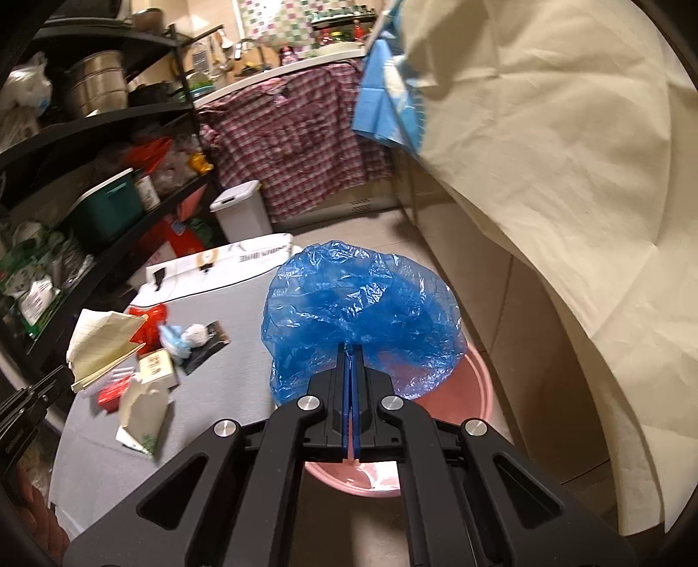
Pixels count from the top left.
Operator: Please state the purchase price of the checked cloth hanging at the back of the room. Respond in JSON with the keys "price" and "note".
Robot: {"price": null, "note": "The purchase price of the cloth cannot be determined from the photo."}
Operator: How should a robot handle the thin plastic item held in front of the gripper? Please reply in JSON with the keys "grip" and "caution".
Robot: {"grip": "Hold a gathered section of the plastic firmly between the jaws.", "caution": "Move slowly and avoid sharp edges, as thin plastic can snag or tear."}
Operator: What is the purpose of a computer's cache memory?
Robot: Cache memory stores frequently used data and instructions so that the processor can access them quickly.
Operator: Quick one: depth of the round pink bin at (478, 384) in meters? Number only.
Robot: 0.278
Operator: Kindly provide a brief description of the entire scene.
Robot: The photo shows a cluttered indoor area in which a gripper holds a blue plastic bag above a round pink container. To the left are a grey surface with assorted small litter and dark shelves filled with pots and bags. A checked cloth hangs below a counter in the background, and a large cream-coloured sheet covers much of the right side.
